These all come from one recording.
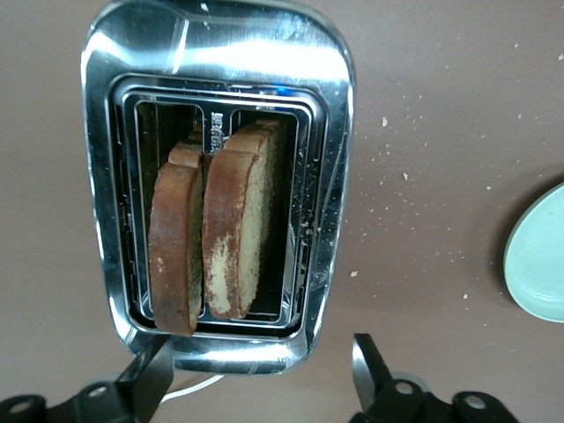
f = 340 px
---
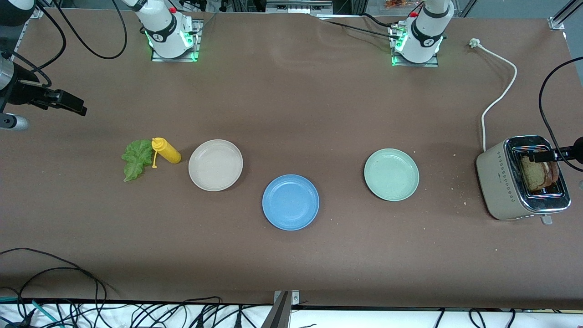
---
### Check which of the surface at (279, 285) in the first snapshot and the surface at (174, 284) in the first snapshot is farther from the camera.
The surface at (279, 285) in the first snapshot

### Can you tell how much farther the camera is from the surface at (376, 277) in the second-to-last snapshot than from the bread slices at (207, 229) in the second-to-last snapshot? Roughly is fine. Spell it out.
Two hundred seventy-two millimetres

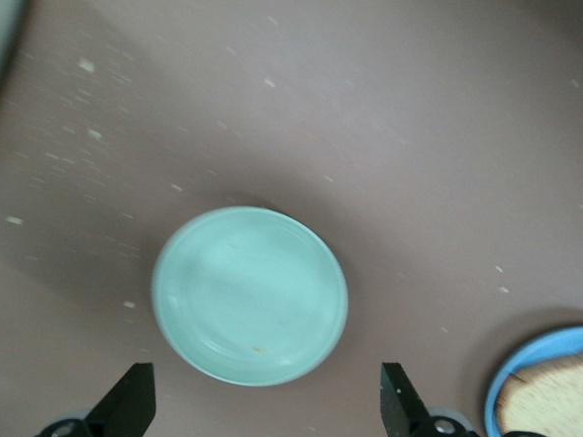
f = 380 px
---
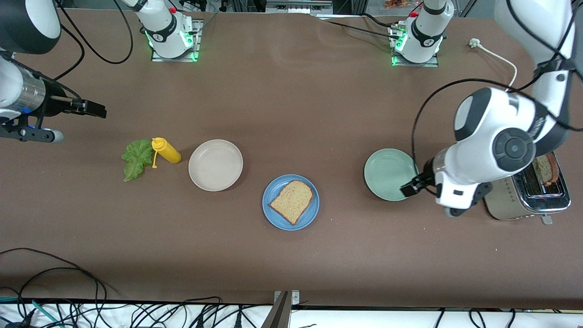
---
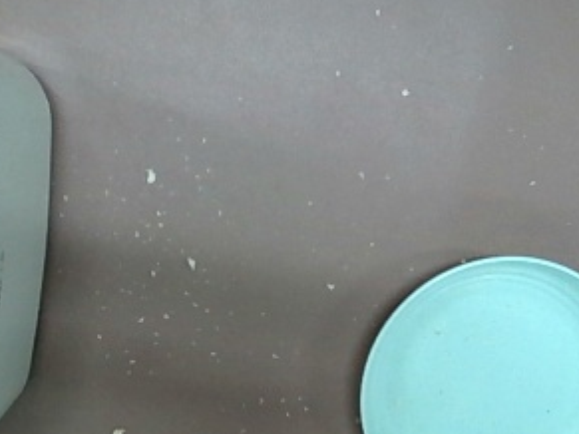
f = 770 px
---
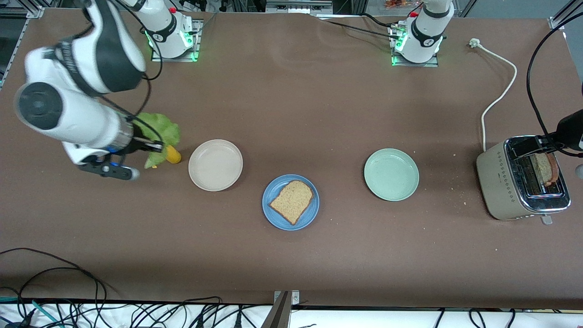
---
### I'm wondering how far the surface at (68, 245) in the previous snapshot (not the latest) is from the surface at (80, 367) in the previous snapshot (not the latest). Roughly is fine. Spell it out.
Eighty-seven millimetres

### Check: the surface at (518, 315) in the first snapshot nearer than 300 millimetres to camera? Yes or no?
No

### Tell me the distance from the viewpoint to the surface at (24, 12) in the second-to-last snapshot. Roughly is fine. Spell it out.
Five hundred five millimetres

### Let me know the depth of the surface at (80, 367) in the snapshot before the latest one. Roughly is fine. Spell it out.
Five hundred thirty-three millimetres

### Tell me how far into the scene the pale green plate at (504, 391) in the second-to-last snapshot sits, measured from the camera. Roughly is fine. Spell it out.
Five hundred fifty-five millimetres

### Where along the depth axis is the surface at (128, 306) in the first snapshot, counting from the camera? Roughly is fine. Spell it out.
Two hundred twenty-seven millimetres

